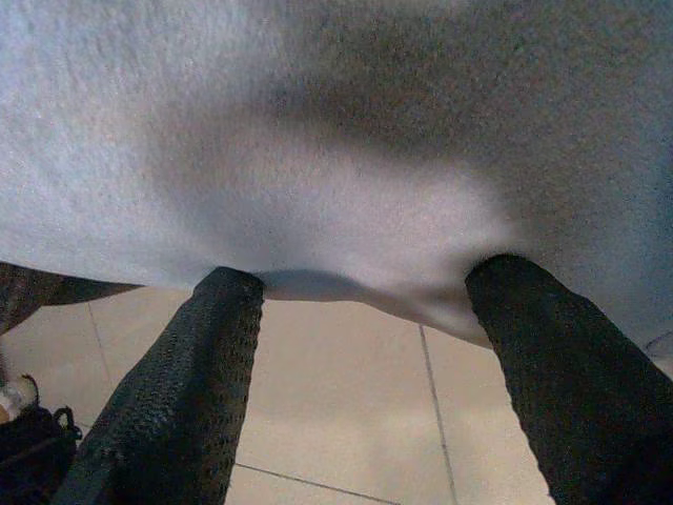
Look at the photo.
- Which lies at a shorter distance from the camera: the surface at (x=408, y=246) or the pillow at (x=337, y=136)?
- The pillow at (x=337, y=136).
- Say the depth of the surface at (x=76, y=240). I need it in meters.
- 0.084 m.
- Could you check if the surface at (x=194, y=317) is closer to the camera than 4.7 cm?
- No.
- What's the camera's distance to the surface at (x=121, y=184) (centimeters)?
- 6.6 cm.
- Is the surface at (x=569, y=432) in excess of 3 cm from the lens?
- Yes.
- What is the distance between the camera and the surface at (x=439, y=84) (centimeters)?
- 5.8 cm.
